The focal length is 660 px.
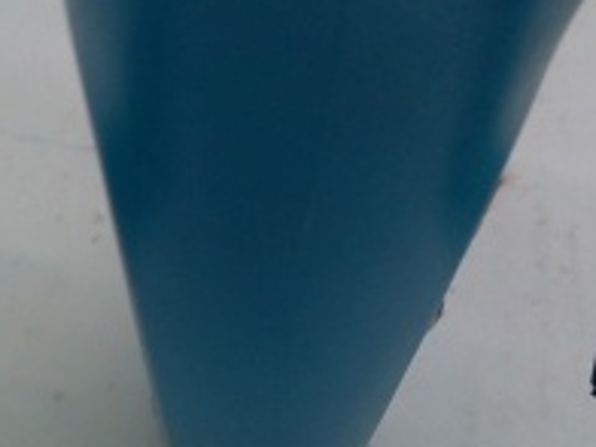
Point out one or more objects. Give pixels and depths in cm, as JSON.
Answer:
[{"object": "bottle", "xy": [308, 193], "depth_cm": 5.3}]

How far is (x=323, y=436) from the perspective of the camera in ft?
0.336

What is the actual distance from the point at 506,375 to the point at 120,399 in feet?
0.343

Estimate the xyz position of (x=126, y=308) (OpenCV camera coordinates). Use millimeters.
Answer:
(-49, 24, 186)

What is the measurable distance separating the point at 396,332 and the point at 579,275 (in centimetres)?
14.6

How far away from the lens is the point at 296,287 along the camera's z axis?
0.212 ft

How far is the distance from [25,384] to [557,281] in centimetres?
15.6

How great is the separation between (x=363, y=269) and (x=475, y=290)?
145 millimetres

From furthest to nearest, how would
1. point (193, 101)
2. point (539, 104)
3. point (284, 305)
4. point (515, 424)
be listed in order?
point (539, 104) → point (515, 424) → point (284, 305) → point (193, 101)

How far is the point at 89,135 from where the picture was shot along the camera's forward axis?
22.0cm

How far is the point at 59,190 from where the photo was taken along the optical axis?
0.676ft

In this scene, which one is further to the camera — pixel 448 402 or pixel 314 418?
pixel 448 402

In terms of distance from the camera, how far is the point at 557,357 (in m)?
0.192

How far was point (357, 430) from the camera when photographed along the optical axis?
10.8 centimetres

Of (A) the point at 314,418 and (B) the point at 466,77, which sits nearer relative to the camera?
(B) the point at 466,77

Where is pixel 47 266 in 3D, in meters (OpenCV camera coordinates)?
(-0.075, 0.013, 0.190)

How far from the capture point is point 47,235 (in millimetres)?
196

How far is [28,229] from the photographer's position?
7.75 inches
